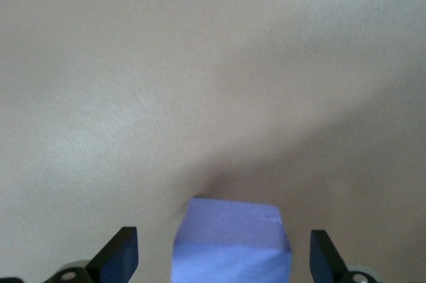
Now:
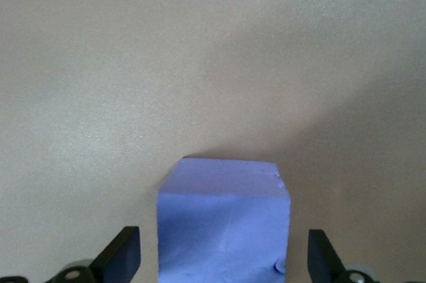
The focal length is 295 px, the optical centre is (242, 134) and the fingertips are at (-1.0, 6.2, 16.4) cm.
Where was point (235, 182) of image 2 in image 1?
[242, 230]
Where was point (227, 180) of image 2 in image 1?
[235, 227]
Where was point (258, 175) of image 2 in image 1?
[262, 221]
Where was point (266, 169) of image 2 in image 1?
[270, 215]
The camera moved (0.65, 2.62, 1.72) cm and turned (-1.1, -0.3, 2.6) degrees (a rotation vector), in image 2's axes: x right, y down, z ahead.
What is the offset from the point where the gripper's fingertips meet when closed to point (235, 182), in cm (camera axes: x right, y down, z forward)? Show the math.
Same point in image 1: (242, 230)
Lens distortion: small
With the camera's turn undone = (242, 230) rotated by (1.1, 0.3, -2.6) degrees = (248, 224)
Disparity in y = 224 - 182 = 42 px
Pixels from centre = 224 - 134 = 90 px
Depth = (focal length * move down - pixels from centre * move ahead) / disparity = (295 * 2.62 - 90 * 1.72) / 42 = (772.9 - 154.8) / 42 = 618.1 / 42 = 14.7 cm
Right of the camera = (x - centre x) * depth / focal length = (235 - 242) * 14.7 / 295 = -0.3 cm
Down from the camera = (y - centre y) * depth / focal length = (182 - 134) * 14.7 / 295 = 2.4 cm
From the fingertips = (right, down, depth) - fingertips = (-0.3, 2.4, 14.7) - (-1.0, 6.2, 16.4) = (0.7, -3.8, -1.7) cm
Is that point where the fingertips would close? no
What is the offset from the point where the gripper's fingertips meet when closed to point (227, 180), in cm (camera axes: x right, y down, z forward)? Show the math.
Same point in image 1: (235, 227)
Lens distortion: small
With the camera's turn undone = (235, 227) rotated by (1.1, 0.3, -2.6) degrees = (241, 221)
Disparity in y = 221 - 180 = 41 px
Pixels from centre = 221 - 134 = 87 px
Depth = (focal length * move down - pixels from centre * move ahead) / disparity = (295 * 2.62 - 87 * 1.72) / 41 = (772.9 - 149.64) / 41 = 623.26 / 41 = 15.2 cm
Right of the camera = (x - centre x) * depth / focal length = (227 - 242) * 15.2 / 295 = -0.8 cm
Down from the camera = (y - centre y) * depth / focal length = (180 - 134) * 15.2 / 295 = 2.4 cm
From the fingertips = (right, down, depth) - fingertips = (-0.8, 2.4, 15.2) - (-1.0, 6.2, 16.4) = (0.2, -3.8, -1.2) cm
Is that point where the fingertips would close? no
